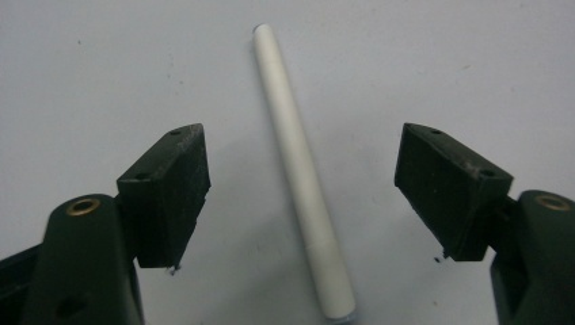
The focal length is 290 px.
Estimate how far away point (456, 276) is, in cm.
11.4
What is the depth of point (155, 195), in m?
0.072
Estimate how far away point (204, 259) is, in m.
0.123
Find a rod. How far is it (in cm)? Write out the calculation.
Location: (299, 168)
Edge pixels: (287, 179), (315, 170)
Apparent span = √((315 − 287)² + (179 − 170)²) = 29 px
Real span ≈ 1.3 cm
Depth = focal length × real span ÷ apparent span = 290 × 1.3 ÷ 29 = 13.0 cm
